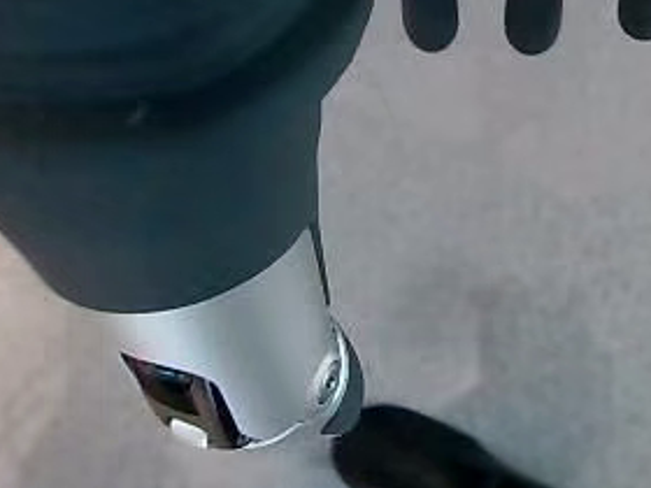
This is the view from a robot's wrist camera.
nearer the camera, the surface at <56, 94> or the surface at <524, 433> - The surface at <56, 94>
the surface at <561, 282> camera distance - 55.2cm
camera distance difference the surface at <103, 289> vs the surface at <122, 75> - 3.9cm
line length the surface at <526, 384> to the surface at <33, 384> - 38.3cm
measured depth of the surface at <33, 384> - 63.1cm
